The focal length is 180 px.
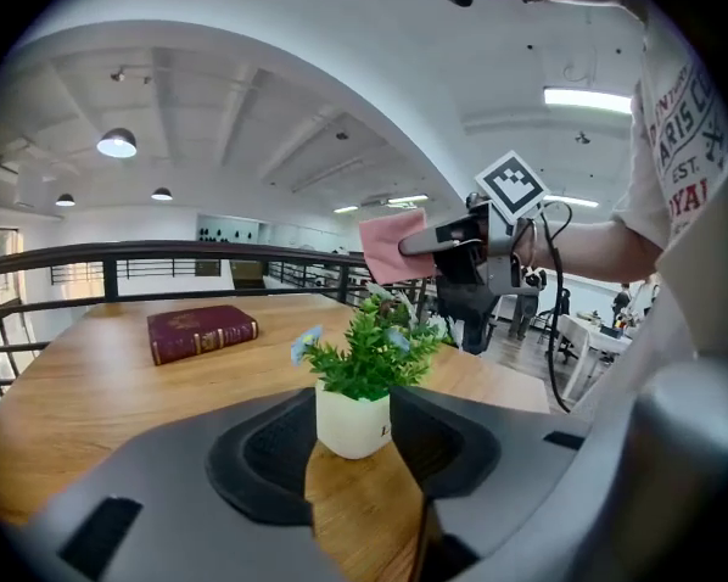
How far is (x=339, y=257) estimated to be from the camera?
1.153 meters

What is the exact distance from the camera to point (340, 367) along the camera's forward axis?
161 millimetres

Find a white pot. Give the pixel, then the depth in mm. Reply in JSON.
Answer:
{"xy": [350, 421], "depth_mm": 143}

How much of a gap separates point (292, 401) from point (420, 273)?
22.7cm

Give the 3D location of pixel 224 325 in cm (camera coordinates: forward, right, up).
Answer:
(31.6, -28.5, -6.9)

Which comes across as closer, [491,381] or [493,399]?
[493,399]

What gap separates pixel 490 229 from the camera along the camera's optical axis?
0.547 feet

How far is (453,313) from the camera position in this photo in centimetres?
137.8

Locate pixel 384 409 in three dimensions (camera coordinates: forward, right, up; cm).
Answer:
(15.0, 1.9, -10.9)

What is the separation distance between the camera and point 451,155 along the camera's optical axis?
204.8cm

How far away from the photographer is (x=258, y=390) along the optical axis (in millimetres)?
225

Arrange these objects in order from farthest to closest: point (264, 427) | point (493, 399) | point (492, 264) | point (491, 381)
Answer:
point (491, 381) > point (493, 399) > point (492, 264) > point (264, 427)

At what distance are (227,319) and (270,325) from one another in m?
0.135

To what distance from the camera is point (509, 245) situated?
6.49 inches

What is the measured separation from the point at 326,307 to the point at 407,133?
1.656 m

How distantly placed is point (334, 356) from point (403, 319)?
0.076 m

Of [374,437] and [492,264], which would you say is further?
[492,264]

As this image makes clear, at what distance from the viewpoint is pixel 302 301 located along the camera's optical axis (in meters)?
0.788
